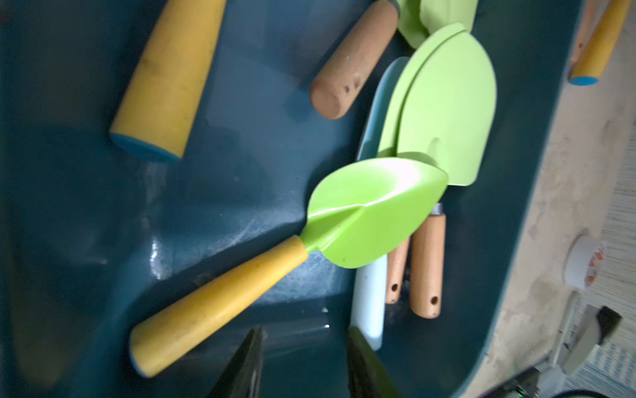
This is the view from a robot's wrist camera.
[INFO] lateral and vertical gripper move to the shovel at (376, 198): right 4.8 centimetres and up 1.4 centimetres
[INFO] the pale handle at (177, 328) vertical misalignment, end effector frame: down 2.7 centimetres
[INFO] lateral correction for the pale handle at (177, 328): left
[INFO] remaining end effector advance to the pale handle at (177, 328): 1.4 centimetres
